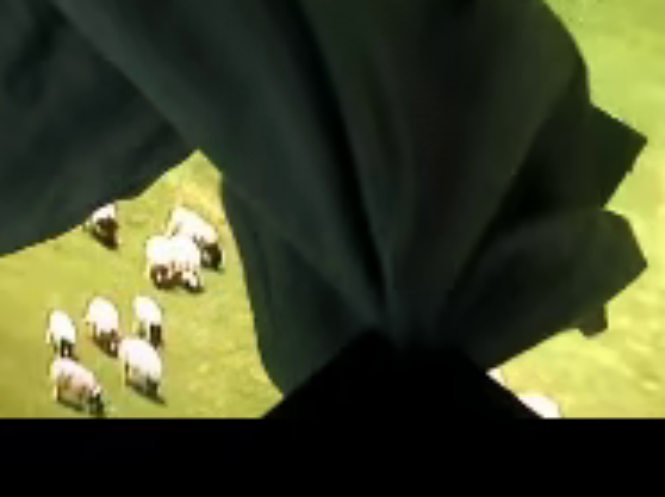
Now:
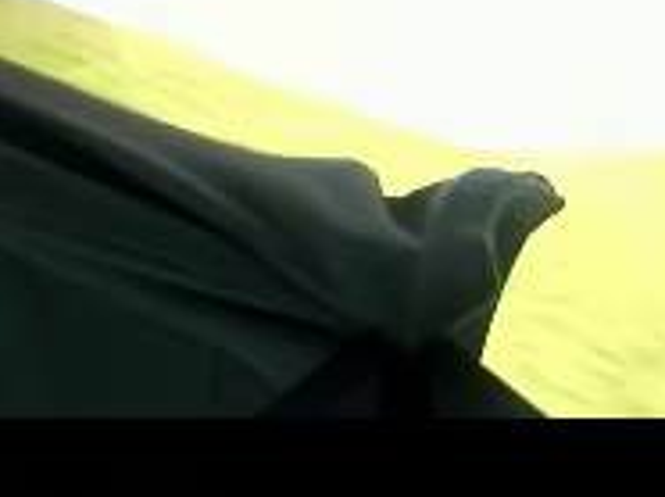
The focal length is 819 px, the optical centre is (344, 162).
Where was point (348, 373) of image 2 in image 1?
on the gripper
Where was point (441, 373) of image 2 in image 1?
on the gripper
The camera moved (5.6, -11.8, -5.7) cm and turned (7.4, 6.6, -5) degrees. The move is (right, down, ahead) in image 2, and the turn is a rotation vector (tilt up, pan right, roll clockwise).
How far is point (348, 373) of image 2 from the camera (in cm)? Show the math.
In image 1: it moves with the camera, so can't triangulate
Depth by eye: about 13.1 cm
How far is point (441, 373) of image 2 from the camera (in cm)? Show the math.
In image 1: it moves with the camera, so can't triangulate
Depth by eye: about 13.3 cm
